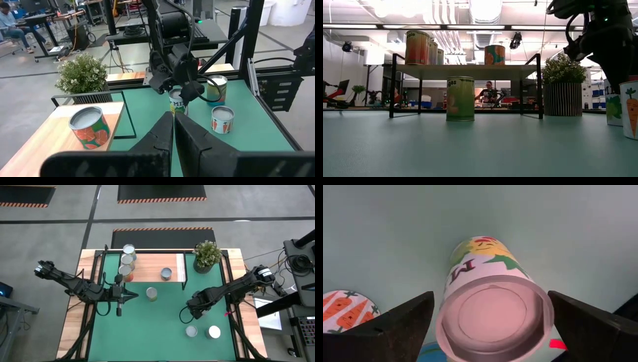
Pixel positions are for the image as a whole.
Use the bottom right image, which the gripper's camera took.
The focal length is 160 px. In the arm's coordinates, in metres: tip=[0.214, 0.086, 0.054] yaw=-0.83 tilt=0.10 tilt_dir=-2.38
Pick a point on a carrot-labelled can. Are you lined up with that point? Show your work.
Carrot-labelled can: at (342, 309)
Where the gripper would land: (494, 300)
Error right in the picture ≈ -0.126 m
Error up in the picture ≈ -0.023 m
Picture right, in the arm's axes = (cos(yaw), sin(yaw)) = (cos(-0.83), sin(-0.83)) = (0.675, -0.738)
Picture up, in the arm's axes = (-sin(yaw), cos(yaw)) = (0.738, 0.675)
Move = error right * picture right + error up * picture up = -0.126 * (0.675, -0.738) + (-0.023) * (0.738, 0.675) = (-0.102, 0.077) m
New position = tip + move = (0.214, 0.086) + (-0.102, 0.077) = (0.112, 0.163) m
Length of the move = sqrt((-0.102)^2 + 0.077^2) = 0.128 m
Lined up (within 0.02 m)? 0.128 >= 0.02, so no
